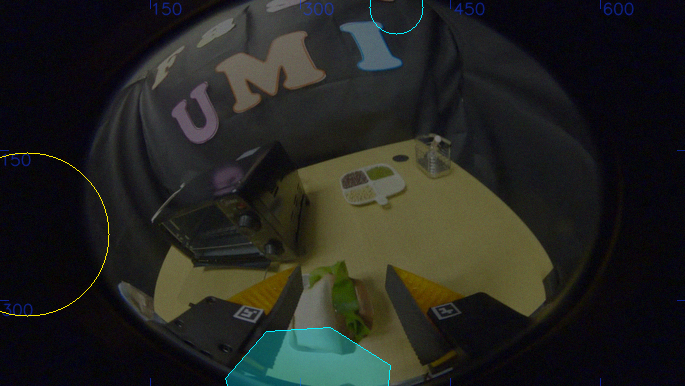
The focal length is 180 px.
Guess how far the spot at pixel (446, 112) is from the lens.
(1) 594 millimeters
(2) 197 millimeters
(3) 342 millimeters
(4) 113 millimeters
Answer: 1
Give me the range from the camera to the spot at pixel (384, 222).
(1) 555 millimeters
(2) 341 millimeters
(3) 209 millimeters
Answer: 2
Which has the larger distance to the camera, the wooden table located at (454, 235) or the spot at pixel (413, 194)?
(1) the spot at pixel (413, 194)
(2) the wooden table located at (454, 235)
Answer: 1
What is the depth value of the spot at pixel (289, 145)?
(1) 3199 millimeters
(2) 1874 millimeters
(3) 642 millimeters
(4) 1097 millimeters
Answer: 3
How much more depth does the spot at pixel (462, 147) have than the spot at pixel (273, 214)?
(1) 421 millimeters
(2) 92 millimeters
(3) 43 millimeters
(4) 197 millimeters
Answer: 1
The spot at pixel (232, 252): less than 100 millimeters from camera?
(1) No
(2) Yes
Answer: 1
